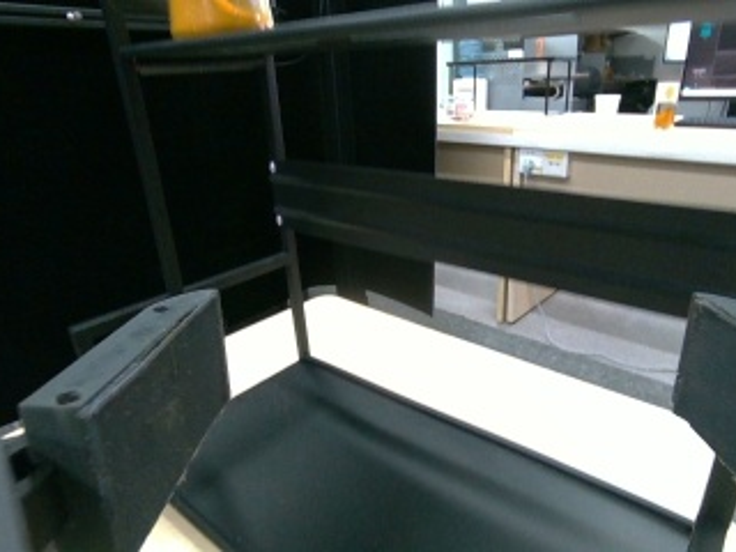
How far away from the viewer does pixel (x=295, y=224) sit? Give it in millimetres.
421 mm.

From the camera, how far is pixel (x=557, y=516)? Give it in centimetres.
30.9 cm.

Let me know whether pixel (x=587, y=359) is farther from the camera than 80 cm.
Yes.

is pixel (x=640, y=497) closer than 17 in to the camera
Yes.

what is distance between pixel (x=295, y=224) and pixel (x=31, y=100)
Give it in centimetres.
84.3 cm.

